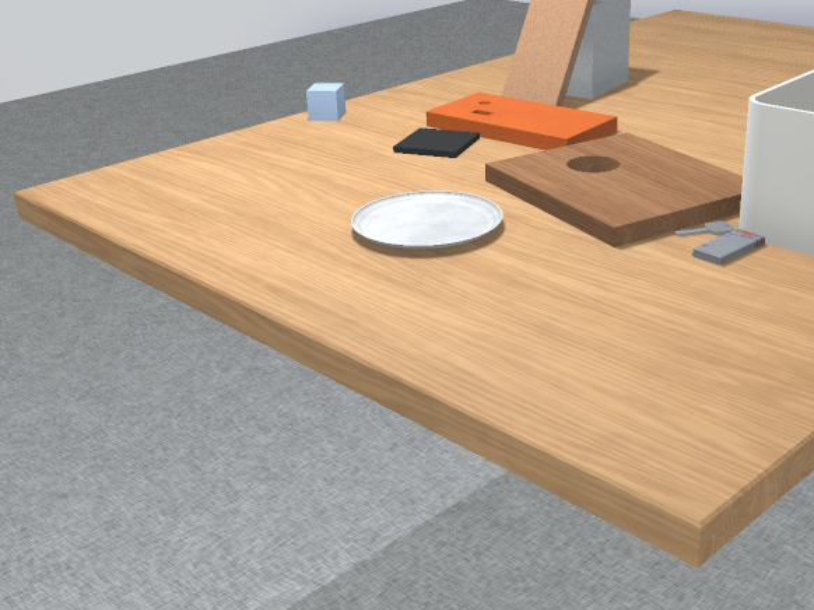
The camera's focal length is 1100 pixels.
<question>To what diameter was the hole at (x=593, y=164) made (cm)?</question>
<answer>Around 5.1 cm</answer>
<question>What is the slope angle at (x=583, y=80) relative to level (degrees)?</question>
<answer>Around 90 deg</answer>
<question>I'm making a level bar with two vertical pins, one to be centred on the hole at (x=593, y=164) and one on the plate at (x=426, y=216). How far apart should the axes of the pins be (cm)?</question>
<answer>Around 18.9 cm</answer>
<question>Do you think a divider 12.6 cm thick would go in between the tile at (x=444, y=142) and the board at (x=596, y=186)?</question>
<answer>No</answer>
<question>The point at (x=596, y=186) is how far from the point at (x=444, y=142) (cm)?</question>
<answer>Around 23.5 cm</answer>
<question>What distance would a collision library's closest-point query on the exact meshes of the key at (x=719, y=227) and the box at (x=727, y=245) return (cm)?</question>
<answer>Around 0.7 cm</answer>
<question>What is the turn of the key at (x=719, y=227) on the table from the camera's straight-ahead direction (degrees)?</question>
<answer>Around 80 deg</answer>
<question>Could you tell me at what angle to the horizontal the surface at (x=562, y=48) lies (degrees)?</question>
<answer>Around 56 deg</answer>
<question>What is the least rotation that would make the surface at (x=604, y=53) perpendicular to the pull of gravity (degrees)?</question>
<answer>Around 90 deg</answer>
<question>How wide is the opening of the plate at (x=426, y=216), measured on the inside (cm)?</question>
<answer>Around 13.0 cm</answer>
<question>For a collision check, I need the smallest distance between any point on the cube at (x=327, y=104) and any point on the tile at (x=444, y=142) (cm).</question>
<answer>Around 11.5 cm</answer>
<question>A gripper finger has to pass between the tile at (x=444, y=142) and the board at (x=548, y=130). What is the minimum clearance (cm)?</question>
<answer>Around 0.5 cm</answer>
